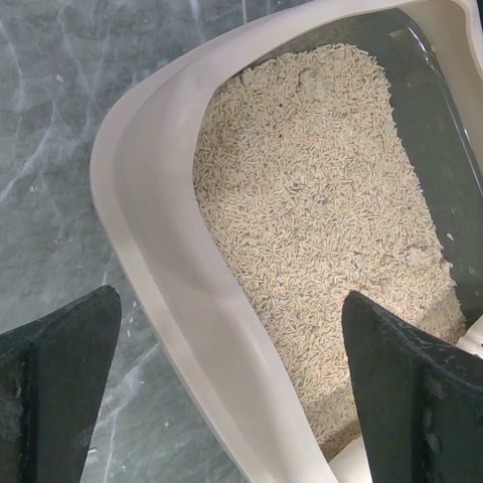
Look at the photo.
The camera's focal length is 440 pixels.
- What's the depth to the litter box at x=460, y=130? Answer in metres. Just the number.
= 0.334
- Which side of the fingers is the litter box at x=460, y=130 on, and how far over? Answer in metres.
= right: 0.169
